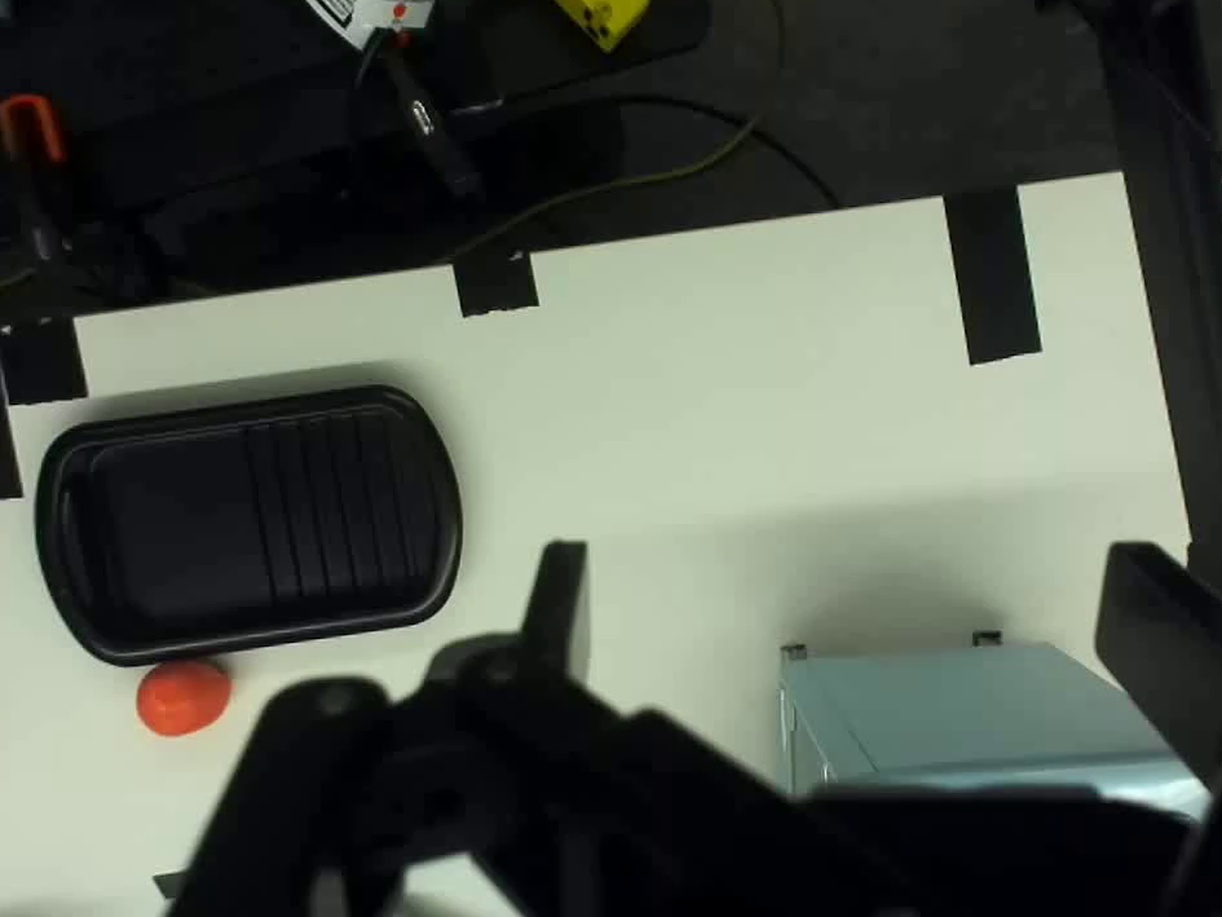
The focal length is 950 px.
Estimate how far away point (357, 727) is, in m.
0.10
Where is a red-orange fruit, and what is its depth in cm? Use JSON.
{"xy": [184, 697], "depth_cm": 58.1}
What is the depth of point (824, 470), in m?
0.64
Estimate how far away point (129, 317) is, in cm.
60.9
